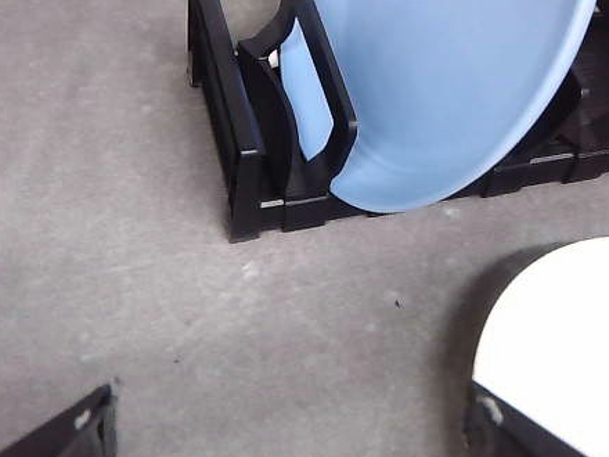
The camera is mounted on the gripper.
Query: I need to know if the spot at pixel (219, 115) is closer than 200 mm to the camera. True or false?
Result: false
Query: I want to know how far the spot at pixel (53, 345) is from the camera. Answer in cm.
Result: approximately 29.8 cm
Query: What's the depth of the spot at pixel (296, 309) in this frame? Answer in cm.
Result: approximately 32.8 cm
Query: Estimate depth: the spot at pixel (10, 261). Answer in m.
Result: approximately 0.315 m
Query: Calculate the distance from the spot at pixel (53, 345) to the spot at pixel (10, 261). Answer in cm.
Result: approximately 5.2 cm
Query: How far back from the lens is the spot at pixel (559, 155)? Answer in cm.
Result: approximately 37.2 cm
